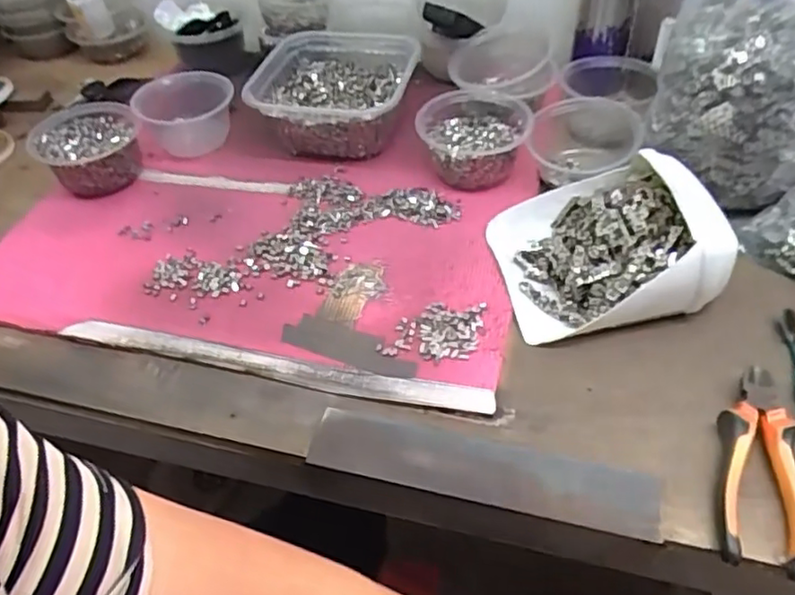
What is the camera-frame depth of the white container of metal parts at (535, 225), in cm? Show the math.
Edges: (511, 305), (722, 212)
Real size across the line of sight: about 19.9 cm
Size in the image = sqrt((722 - 511)^2 + (305 - 212)^2) = 231 px
Focal length: about 650 px
Depth = focal length * real size / size in the image = 650 * 19.9 / 231 = 56.0 cm
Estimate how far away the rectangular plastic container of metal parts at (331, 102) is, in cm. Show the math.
Edges: (241, 92), (405, 92)
Real size across the line of sight: about 18.8 cm
Size in the image = 405 - 241 = 164 px
Depth = focal length * real size / size in the image = 650 * 18.8 / 164 = 74.5 cm
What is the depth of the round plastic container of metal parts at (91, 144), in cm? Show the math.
Edges: (26, 148), (140, 149)
Real size across the line of sight: about 12.5 cm
Size in the image = sqrt((140 - 26)^2 + (149 - 148)^2) = 114 px
Depth = focal length * real size / size in the image = 650 * 12.5 / 114 = 71.3 cm
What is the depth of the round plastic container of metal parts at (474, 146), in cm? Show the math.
Edges: (414, 124), (532, 124)
Real size across the line of sight: about 12.3 cm
Size in the image = 532 - 414 = 118 px
Depth = focal length * real size / size in the image = 650 * 12.3 / 118 = 67.8 cm
